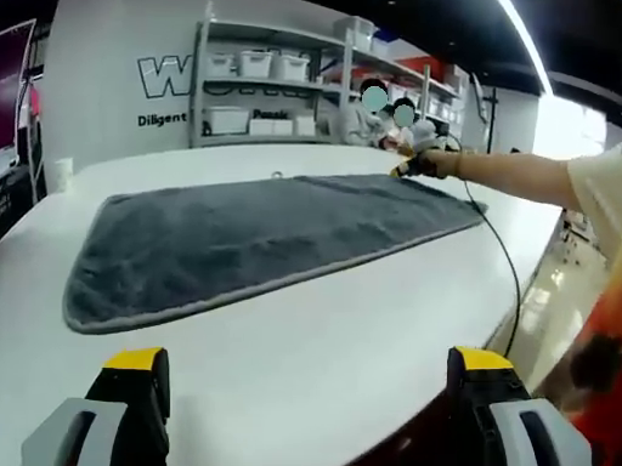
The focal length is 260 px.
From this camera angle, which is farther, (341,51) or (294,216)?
(341,51)

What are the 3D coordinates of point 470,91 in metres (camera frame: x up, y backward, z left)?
(3.282, -4.443, -3.696)

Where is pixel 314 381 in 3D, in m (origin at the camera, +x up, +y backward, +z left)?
(-0.090, -0.137, -0.002)

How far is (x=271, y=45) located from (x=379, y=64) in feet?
4.606

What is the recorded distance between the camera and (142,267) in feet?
0.681

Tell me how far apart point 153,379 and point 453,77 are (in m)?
5.514

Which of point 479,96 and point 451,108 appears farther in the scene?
point 451,108

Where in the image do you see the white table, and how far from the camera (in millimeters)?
[314, 348], 162 millimeters

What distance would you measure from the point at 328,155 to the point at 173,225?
2.594ft

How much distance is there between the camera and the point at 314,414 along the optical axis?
116 mm

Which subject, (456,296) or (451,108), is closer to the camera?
(456,296)

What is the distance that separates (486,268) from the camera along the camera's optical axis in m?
0.275

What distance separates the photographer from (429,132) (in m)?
0.548

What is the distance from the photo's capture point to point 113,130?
1.859 meters

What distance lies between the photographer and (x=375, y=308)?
8.01 inches

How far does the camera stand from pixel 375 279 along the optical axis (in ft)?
0.798

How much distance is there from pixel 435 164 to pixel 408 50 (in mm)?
4416

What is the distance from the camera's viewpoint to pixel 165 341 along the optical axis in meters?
0.148
